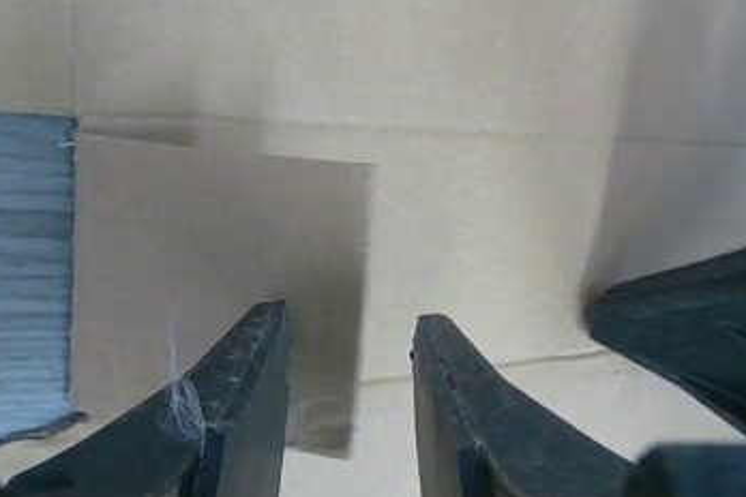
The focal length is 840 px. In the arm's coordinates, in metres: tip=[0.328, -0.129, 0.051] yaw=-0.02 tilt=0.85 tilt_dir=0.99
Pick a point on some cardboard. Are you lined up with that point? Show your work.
Cardboard: at (189, 234)
Spot straight below the gripper: (320, 306)
Offset right in the picture ≈ -0.019 m
Offset up in the picture ≈ 0.013 m
Picture right, in the arm's axes = (cos(yaw), sin(yaw)) = (cos(-0.02), sin(-0.02)) = (1.000, -0.020)
Picture up, in the arm's axes = (-sin(yaw), cos(yaw)) = (0.020, 1.000)
Move = offset right × picture right + offset up × picture up = -0.019 × (1.000, -0.020) + 0.013 × (0.020, 1.000) = (-0.019, 0.013) m
Goal = tip + move = (0.328, -0.129) + (-0.019, 0.013) = (0.309, -0.116) m
Distance to move = √((-0.019)² + 0.013²) = 0.023 m
Lined up (within 0.02 m)? 0.023 ≥ 0.02, so no
